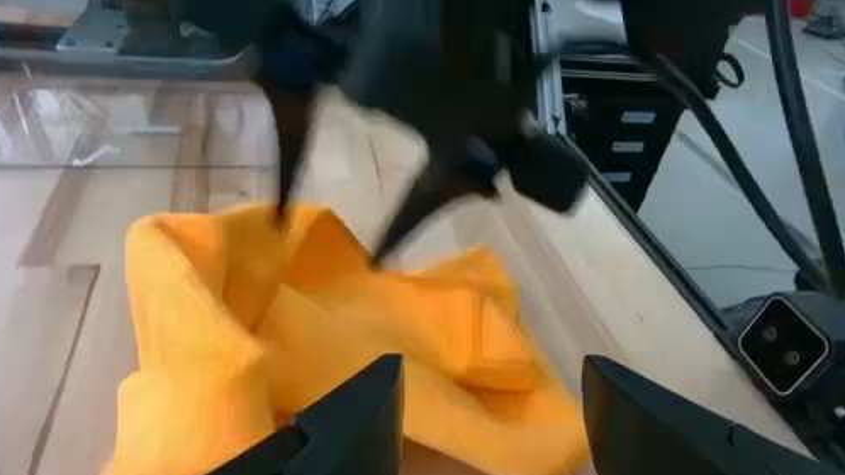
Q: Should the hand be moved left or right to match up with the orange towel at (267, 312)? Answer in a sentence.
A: For the orange towel at (267, 312), it's left.
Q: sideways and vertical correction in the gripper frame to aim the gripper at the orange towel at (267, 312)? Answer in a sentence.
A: The gripper should go 9 cm to the left and 5 cm down.
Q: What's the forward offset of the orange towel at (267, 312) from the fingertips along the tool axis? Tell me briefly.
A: Close to 14 cm.
